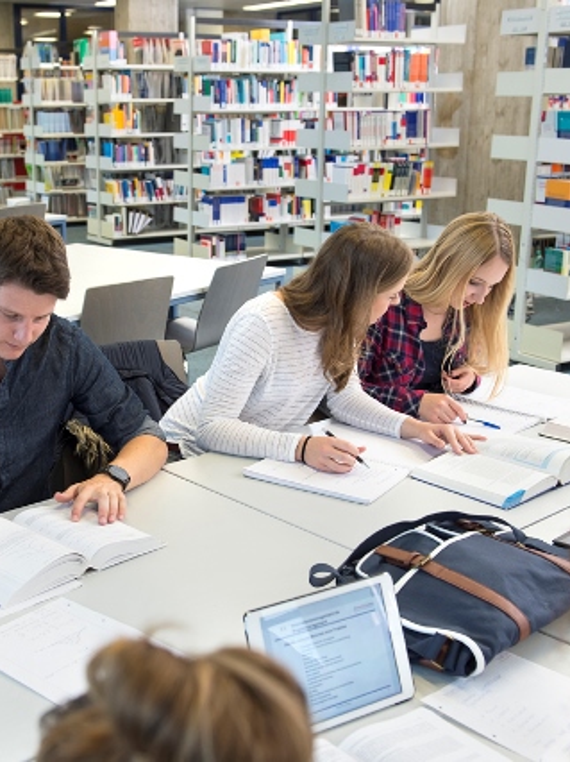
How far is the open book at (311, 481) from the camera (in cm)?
203.7
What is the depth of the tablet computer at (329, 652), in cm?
124.8
